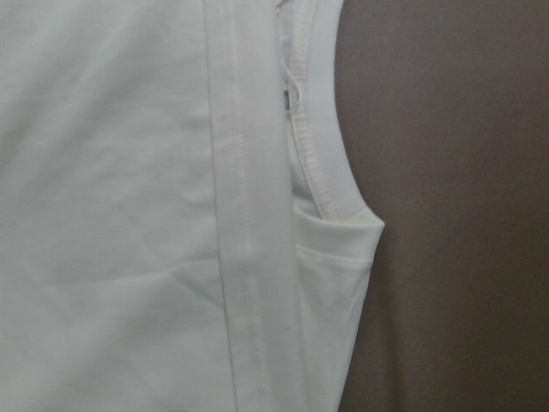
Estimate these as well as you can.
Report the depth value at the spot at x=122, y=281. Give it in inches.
About 9.2 inches.
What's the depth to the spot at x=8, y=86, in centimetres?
About 25.0 centimetres.
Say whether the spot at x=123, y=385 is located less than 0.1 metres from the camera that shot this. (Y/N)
N.
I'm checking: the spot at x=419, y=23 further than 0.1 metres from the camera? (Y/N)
Y.
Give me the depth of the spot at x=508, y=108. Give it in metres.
About 0.239 metres.
